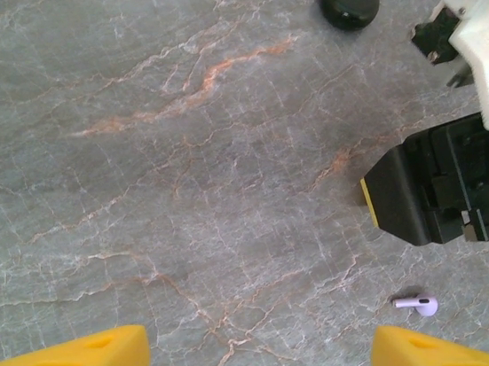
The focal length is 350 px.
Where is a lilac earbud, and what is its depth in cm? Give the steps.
Location: (425, 305)
Edge pixels: (394, 305), (437, 305)
Span in pixels = 437 - 394 = 43 px
True span ≈ 3.2 cm
Depth = focal length × true span / span in pixels = 350 × 3.2 / 43 = 26.0 cm
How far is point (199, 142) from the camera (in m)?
0.240
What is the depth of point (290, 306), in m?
0.237
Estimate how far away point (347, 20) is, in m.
0.273
